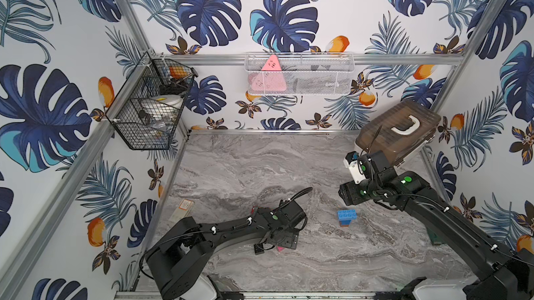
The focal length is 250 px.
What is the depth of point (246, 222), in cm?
55.8
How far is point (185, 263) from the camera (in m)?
0.439
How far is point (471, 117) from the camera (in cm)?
92.6
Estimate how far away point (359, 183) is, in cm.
70.7
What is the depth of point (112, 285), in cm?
76.8
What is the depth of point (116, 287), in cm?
79.0
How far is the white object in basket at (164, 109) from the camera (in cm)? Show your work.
Actual size ≈ 11.0 cm
Endpoints: (148, 109), (181, 109)
Size in the image = 181 - 148 = 33 px
Depth = focal length × actual size / size in the image = 250 × 11.0 / 33 = 83.3 cm
